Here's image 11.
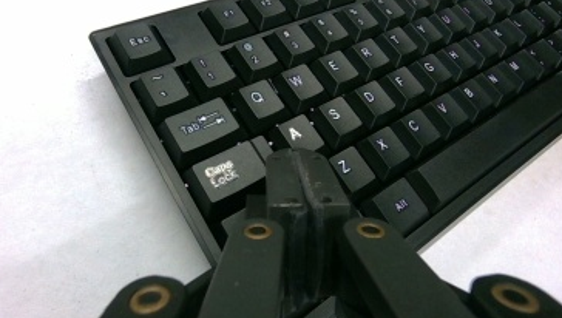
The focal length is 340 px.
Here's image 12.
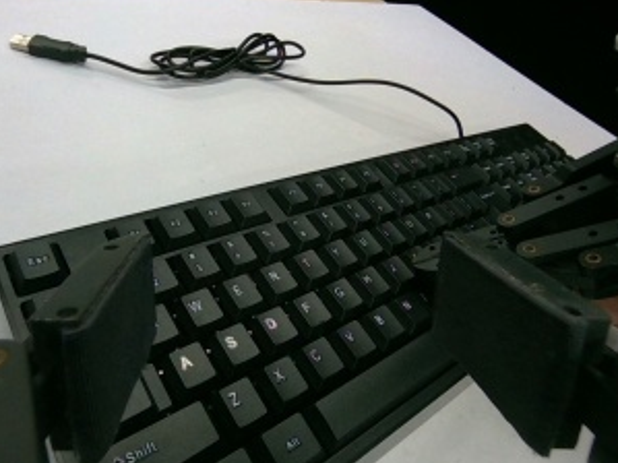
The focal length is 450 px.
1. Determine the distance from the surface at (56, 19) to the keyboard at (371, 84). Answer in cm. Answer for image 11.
Somewhere around 13.7 cm.
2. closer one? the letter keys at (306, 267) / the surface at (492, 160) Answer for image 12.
The letter keys at (306, 267) is nearer the lens.
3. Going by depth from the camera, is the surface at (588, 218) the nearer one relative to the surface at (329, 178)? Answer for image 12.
yes
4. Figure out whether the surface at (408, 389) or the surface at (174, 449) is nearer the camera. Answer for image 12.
The surface at (174, 449) sits closer.
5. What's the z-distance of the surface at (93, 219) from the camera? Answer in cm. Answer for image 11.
Approximately 10.8 cm.
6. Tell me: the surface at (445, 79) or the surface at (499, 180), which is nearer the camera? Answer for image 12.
Looks like the surface at (499, 180).
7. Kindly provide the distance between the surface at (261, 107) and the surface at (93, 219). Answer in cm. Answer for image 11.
About 6.8 cm.
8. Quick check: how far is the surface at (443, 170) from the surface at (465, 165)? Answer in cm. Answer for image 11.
I'd say 1.1 cm.
